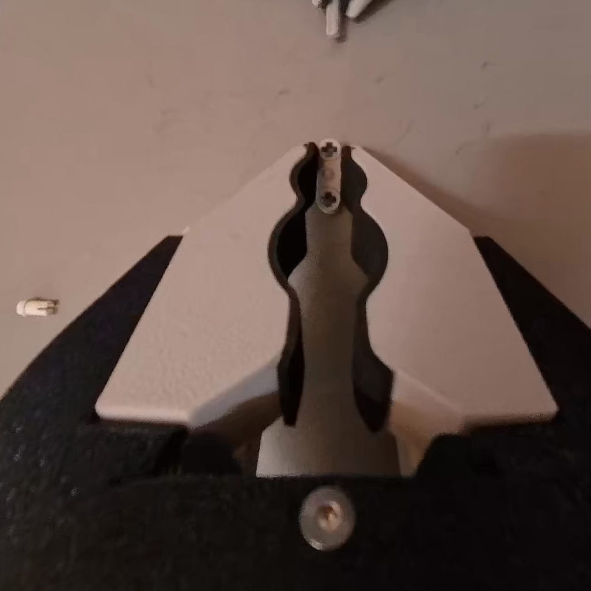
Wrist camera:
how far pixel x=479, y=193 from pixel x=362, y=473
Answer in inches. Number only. 4
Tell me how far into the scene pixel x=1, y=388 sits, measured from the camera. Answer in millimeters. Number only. 174
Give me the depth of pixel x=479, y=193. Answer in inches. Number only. 6
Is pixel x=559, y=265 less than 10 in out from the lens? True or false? True.
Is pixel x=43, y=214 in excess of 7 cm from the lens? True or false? True.
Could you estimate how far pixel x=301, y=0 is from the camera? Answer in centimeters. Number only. 15
